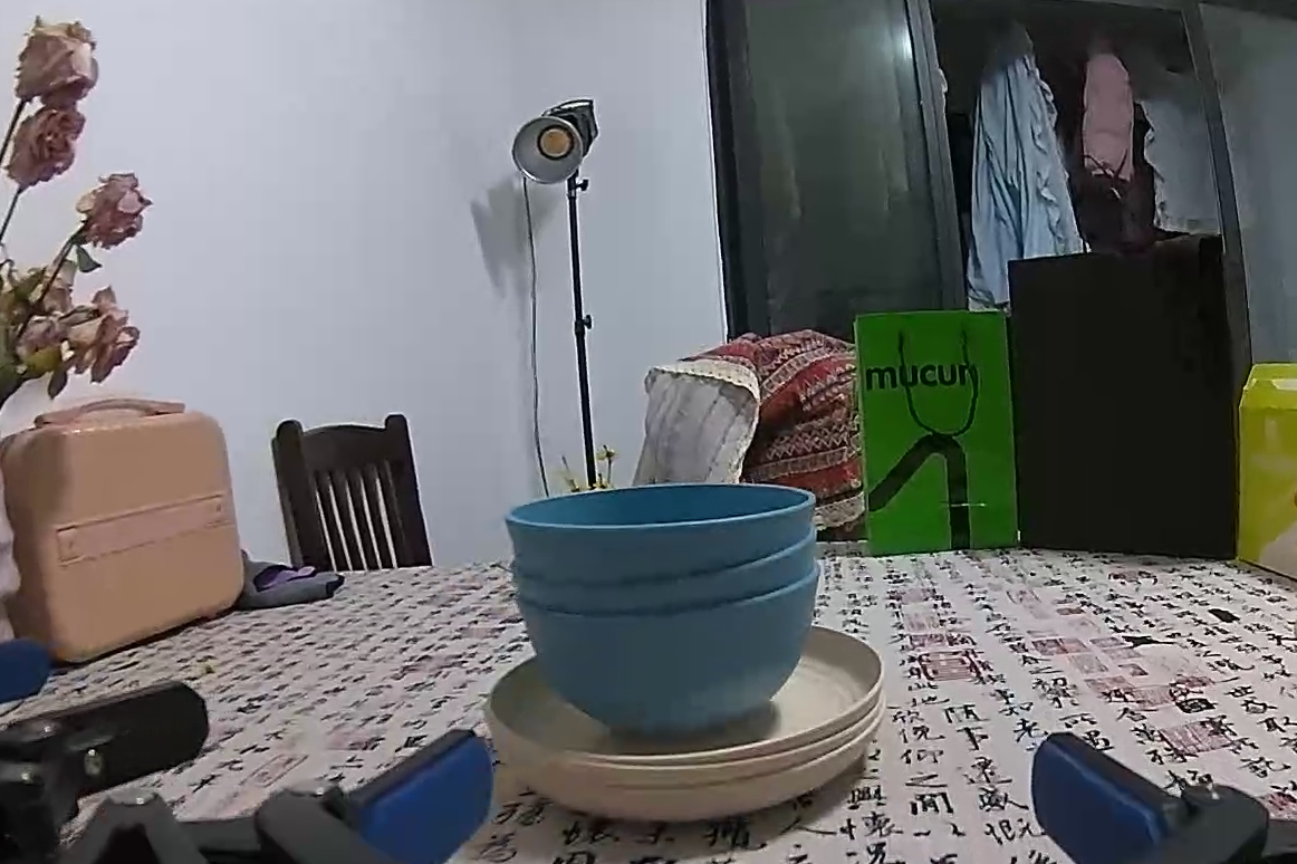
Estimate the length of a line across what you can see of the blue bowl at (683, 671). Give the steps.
Actual span ≈ 12.8 cm
Opposite edges: (540, 671), (801, 650)
Span in pixels = √((801 − 540)² + (671 − 650)²) = 262 px
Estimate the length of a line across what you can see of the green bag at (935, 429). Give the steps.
Actual span ≈ 17.6 cm
Opposite edges: (862, 434), (1011, 425)
Span in pixels = √((1011 − 862)² + (434 − 425)²) = 149 px
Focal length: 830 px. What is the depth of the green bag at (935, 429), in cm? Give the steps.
Depth = focal length × actual span / span in pixels = 830 × 17.6 / 149 = 98.0 cm
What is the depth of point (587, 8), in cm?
224.3
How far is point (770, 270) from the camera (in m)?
2.455
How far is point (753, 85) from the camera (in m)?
2.357
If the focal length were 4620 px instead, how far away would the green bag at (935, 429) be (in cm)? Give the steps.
Depth = focal length × actual span / span in pixels = 4620 × 17.6 / 149 = 545.7 cm
